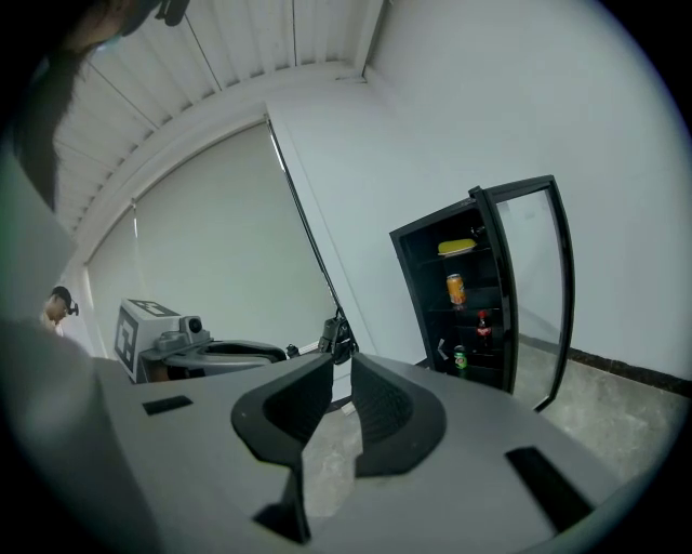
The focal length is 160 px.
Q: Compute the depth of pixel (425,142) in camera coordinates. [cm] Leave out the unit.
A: 96.9
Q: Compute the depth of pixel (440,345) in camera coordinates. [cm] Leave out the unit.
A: 70.2
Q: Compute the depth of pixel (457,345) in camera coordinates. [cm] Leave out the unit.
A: 81.2
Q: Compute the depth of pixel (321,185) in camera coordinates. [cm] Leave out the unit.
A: 101.8
